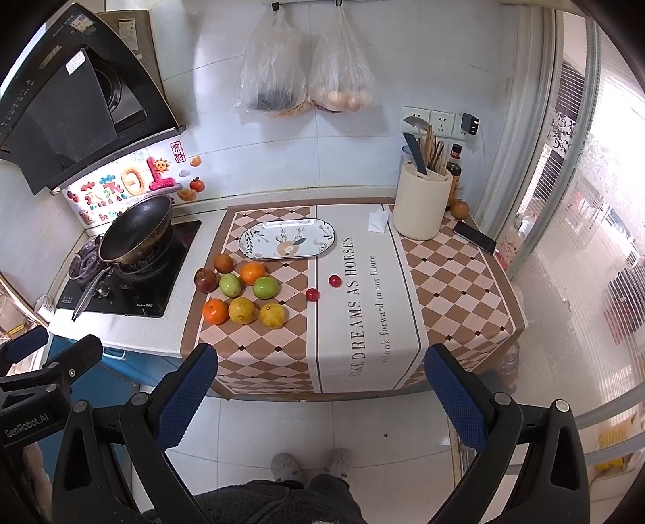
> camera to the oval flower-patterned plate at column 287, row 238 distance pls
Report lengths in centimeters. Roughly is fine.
74cm, roughly.
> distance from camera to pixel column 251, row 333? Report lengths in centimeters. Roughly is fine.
Maybe 55cm.
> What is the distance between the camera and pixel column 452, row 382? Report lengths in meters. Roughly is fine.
Around 0.08m.
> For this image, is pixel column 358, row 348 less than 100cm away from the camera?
Yes.
